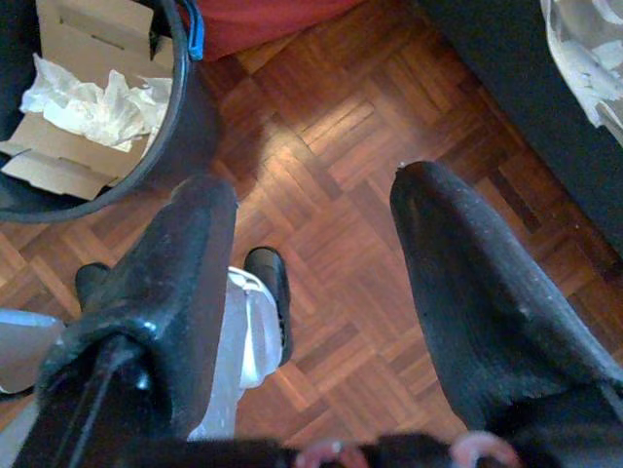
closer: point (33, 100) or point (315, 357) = point (33, 100)
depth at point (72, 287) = 657 mm
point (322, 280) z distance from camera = 646 mm
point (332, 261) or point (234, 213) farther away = point (332, 261)
